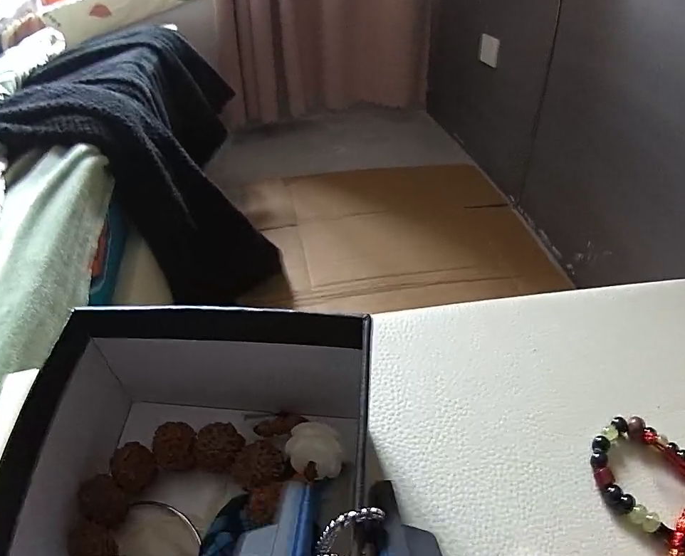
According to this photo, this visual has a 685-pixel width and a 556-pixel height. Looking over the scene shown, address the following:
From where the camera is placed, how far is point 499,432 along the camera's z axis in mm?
159

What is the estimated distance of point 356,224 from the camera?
1024mm

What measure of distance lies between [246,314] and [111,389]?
0.069 meters

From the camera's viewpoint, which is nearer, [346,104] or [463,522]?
[463,522]

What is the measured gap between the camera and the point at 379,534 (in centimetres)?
8.5

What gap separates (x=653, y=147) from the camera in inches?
23.25

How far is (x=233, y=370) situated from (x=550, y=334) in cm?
14.8

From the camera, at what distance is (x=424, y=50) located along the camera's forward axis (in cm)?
137.9

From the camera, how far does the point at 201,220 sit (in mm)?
655

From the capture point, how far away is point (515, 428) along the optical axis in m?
0.160

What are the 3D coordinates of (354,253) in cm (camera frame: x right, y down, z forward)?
(2.7, -5.4, 94.5)

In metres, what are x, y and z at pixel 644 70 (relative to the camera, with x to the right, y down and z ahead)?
(0.504, -0.396, 0.565)

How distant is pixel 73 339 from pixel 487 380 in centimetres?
16.4

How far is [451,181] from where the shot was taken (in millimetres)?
1176

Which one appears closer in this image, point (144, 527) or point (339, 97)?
point (144, 527)

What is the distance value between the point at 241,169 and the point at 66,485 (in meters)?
1.224

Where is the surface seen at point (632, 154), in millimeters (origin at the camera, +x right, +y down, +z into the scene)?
(511, -254, 646)

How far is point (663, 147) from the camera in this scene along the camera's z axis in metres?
0.569

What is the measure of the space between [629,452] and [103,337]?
215mm

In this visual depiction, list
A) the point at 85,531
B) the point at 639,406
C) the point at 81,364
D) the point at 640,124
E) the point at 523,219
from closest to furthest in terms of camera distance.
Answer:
the point at 85,531, the point at 81,364, the point at 639,406, the point at 640,124, the point at 523,219

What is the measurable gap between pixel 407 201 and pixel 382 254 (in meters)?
0.228

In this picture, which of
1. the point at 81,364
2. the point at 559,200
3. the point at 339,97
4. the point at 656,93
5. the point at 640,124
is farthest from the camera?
the point at 339,97

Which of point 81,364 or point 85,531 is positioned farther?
point 81,364
